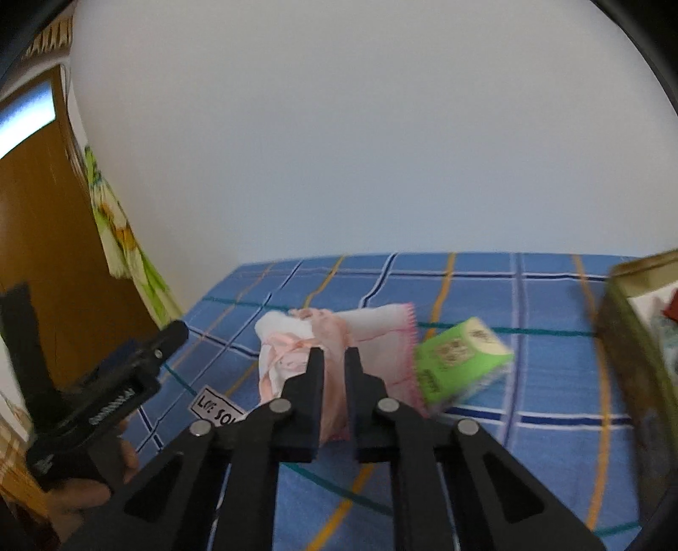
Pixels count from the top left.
Which sits closer to the camera, the point at (172, 146) or the point at (130, 430), in this frame?
point at (130, 430)
How much distance lies between the point at (211, 310) and the point at (130, 430), point to point, in mm? A rough figure will do. Just the number.
277
What's the camera's distance to the point at (264, 121), in mm? A rough figure will do. Just the number.
324
Find the real distance, not the image one, between the point at (133, 275) and the point at (275, 244). I need it in mm. A rough figure will do. Just the number.
1005
So how far away from us is the point at (280, 150) in this picture, in mm? A rough figure will do. Just the number.
346
Give me the range from the camera to the point at (211, 310). I need it in mm. A rough figure will do. Just the number.
463
Looking at this photo, what's the depth of the point at (133, 275), in mm? A rough figure will do. Just the number.
1005
How far away from the viewer does the point at (275, 244) sit, in mm? A rough figure will do. Just the number.
480
